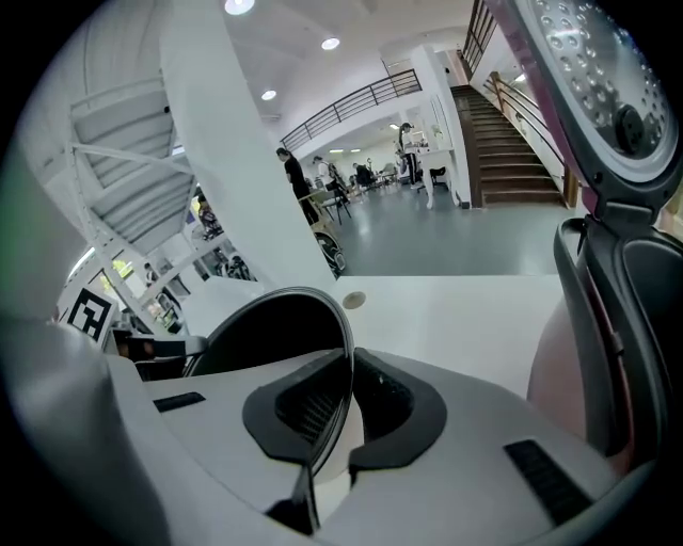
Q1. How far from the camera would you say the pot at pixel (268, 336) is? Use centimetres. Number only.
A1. 16.4

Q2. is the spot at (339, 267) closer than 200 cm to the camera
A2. Yes

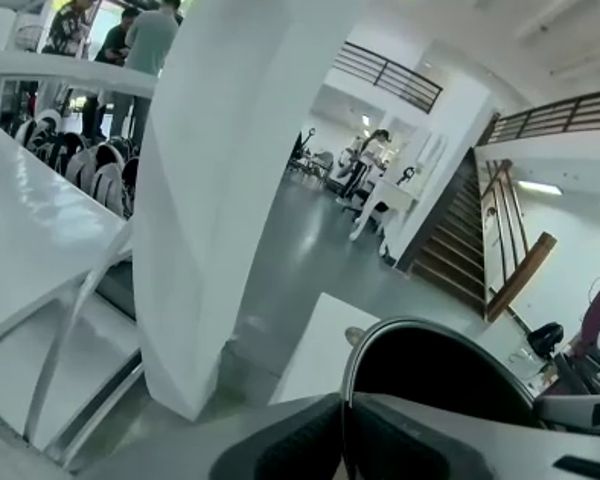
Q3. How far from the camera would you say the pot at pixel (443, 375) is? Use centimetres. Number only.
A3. 13.5

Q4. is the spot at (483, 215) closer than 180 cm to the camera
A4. No

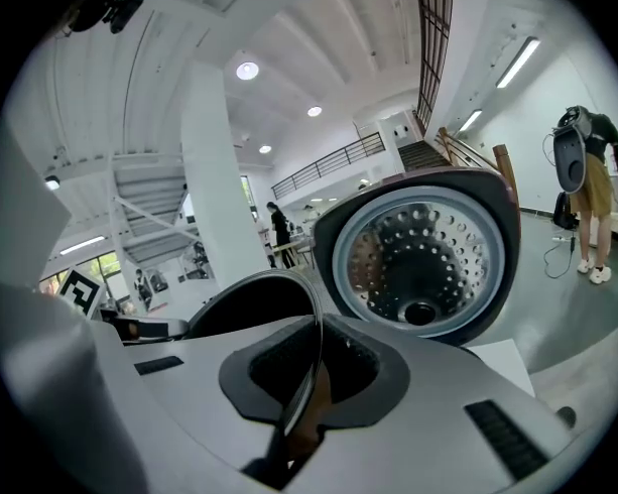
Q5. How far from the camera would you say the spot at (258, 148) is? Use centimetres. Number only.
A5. 588.1

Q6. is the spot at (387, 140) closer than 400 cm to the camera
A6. Yes

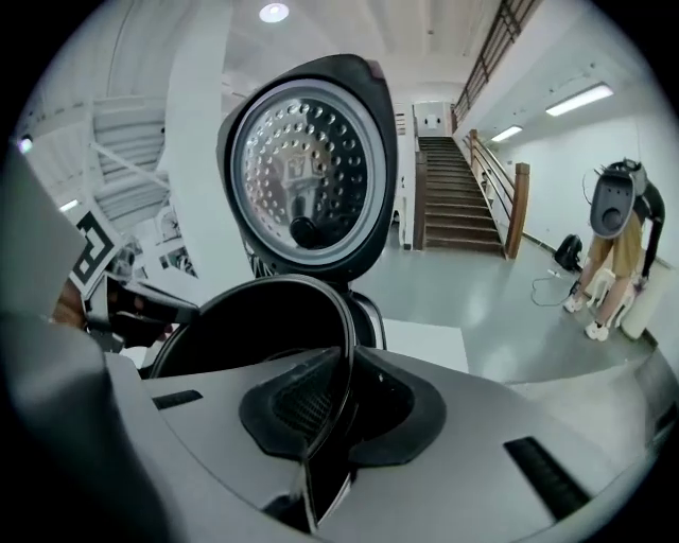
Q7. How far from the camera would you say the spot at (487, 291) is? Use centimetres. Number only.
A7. 140.6

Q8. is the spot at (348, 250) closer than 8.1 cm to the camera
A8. No

